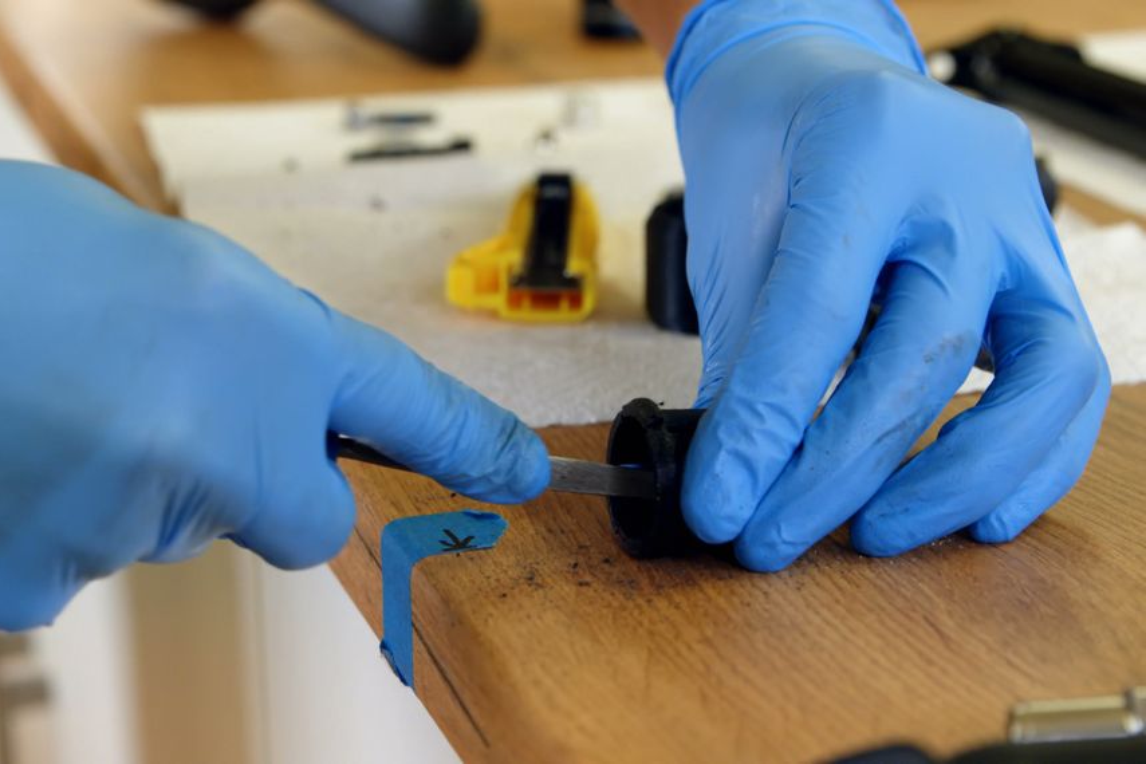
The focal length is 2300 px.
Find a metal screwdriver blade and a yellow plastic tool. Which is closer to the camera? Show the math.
Metal screwdriver blade: at (562, 472), depth ≈ 58.2 cm
Yellow plastic tool: at (535, 258), depth ≈ 75.3 cm
Comparison: 58.2 < 75.3
Answer: metal screwdriver blade
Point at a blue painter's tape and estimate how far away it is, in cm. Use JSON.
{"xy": [408, 555], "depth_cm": 58.5}
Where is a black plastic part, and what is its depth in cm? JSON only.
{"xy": [668, 463], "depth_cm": 57.9}
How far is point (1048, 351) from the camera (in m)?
0.58
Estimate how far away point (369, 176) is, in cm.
88.1
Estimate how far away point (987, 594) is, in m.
0.57
